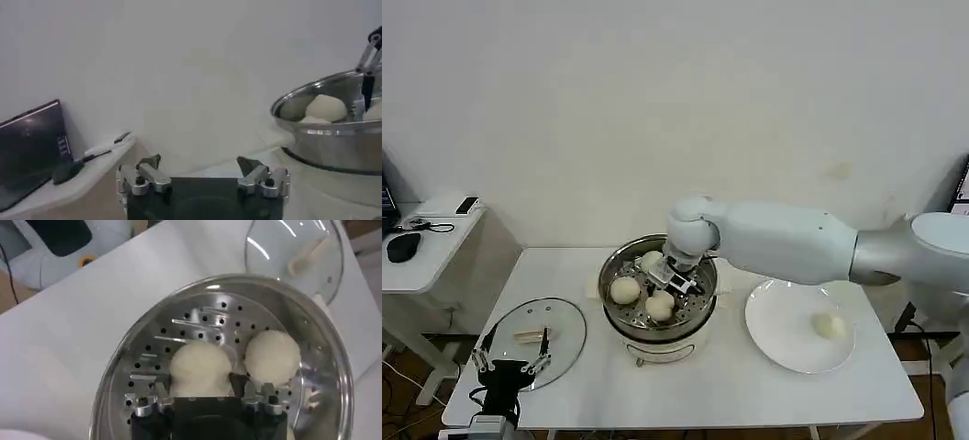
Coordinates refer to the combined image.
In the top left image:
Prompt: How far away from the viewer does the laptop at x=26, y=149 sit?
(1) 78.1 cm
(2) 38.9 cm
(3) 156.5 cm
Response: (1) 78.1 cm

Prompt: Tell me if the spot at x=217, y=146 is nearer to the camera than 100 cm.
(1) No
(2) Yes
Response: (2) Yes

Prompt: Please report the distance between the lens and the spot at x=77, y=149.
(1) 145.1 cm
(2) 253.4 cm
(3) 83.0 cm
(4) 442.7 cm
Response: (3) 83.0 cm

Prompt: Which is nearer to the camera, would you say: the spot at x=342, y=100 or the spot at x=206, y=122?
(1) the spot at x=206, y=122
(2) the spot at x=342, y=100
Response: (2) the spot at x=342, y=100

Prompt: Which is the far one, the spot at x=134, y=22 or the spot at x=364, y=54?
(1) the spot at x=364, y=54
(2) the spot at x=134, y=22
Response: (2) the spot at x=134, y=22

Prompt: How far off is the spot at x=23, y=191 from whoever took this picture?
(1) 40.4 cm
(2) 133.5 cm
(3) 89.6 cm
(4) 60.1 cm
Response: (4) 60.1 cm

